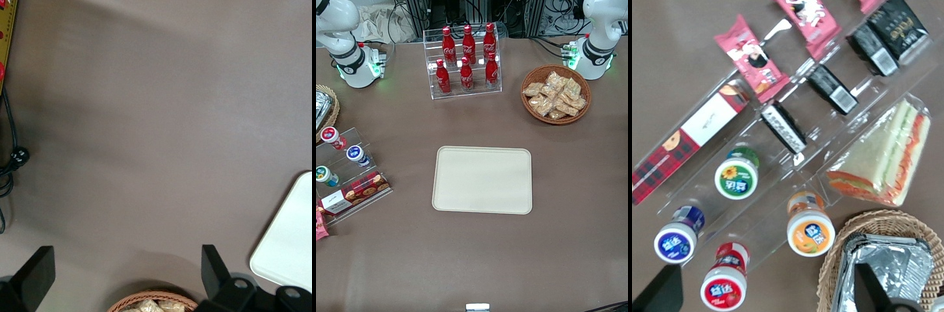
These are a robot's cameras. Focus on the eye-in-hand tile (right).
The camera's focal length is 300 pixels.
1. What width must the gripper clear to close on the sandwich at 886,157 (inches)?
3 inches
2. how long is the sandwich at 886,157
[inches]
6 inches
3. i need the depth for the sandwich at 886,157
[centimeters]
32 centimeters
